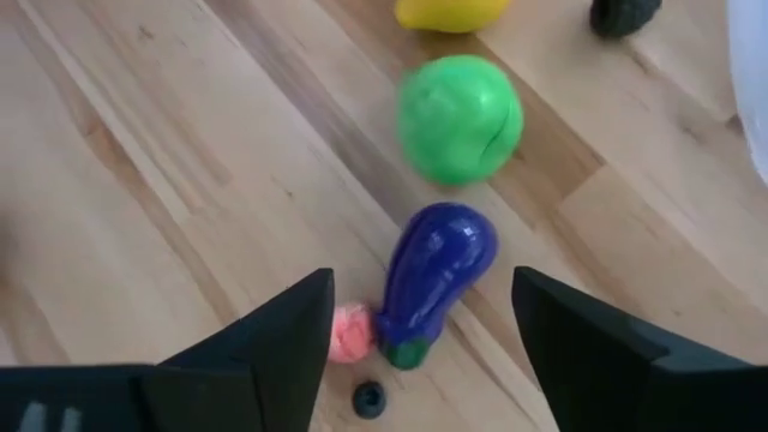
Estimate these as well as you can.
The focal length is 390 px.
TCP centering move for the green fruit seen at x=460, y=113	Right by 1.4cm, then up by 4.2cm.
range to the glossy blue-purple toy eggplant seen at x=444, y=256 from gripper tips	4.3cm.
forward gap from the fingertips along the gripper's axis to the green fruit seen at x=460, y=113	4.8cm.
